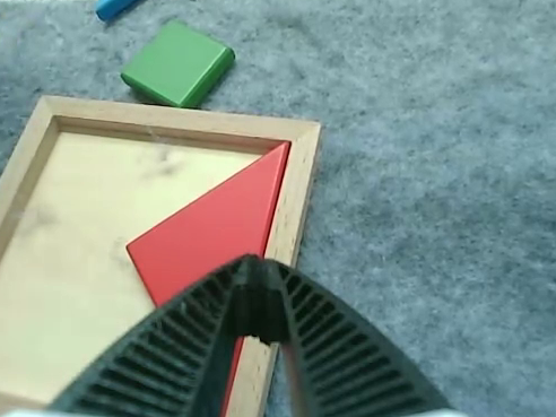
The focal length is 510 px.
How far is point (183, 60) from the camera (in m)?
0.211
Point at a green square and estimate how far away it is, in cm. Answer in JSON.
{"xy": [177, 68], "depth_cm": 21.0}
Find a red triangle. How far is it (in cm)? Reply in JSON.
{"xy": [223, 226], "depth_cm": 17.3}
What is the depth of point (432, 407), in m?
0.080
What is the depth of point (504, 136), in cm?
18.0
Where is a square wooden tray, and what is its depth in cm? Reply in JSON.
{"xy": [46, 286], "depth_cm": 18.1}
